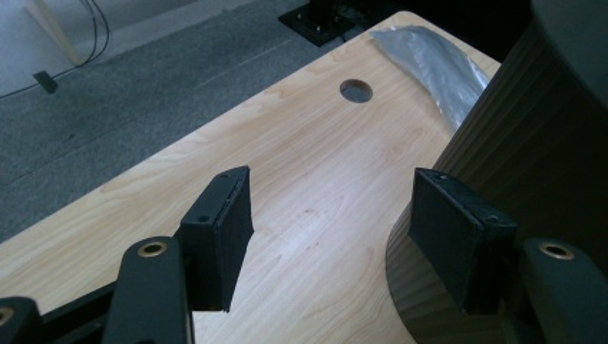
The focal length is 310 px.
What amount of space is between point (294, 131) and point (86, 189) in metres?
0.97

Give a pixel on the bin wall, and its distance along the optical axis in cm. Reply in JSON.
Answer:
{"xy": [529, 144], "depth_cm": 12.8}

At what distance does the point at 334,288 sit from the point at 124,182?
9.98 inches

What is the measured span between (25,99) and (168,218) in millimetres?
1354

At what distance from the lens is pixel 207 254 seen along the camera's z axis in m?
0.07

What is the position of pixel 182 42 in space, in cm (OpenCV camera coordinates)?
(-58.3, -62.6, 149.3)

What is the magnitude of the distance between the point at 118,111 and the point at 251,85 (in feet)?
1.79

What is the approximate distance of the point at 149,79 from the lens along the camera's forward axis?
134.2cm

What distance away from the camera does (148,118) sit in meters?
1.23

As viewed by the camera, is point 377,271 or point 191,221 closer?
point 191,221

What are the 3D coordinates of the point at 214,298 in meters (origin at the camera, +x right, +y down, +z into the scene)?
(-0.021, 0.030, 0.073)

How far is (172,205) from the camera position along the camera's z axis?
33.2 cm

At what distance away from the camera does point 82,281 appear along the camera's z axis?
28.4 centimetres

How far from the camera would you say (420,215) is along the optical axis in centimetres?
9.6

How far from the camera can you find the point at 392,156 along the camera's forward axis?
0.40 metres

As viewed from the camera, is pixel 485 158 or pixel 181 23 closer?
pixel 485 158

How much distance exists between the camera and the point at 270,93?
1.430 ft

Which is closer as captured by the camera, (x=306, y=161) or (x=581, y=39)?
(x=581, y=39)
